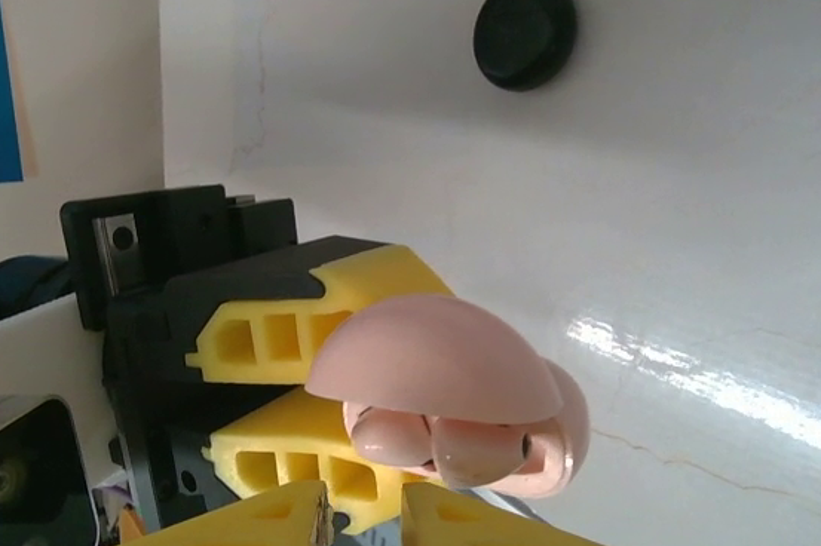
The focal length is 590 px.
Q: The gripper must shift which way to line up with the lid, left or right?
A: right
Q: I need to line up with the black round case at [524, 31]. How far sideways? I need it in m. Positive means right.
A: 0.070
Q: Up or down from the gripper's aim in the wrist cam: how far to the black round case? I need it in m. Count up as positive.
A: 0.062
